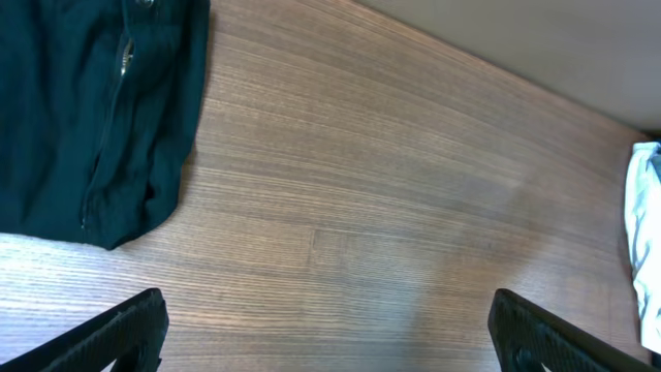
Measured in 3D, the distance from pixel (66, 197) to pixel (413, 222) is 0.318 meters.
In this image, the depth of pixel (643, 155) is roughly 0.578 meters.
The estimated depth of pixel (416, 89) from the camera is 0.420 meters.
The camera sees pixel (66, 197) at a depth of 0.231 meters.
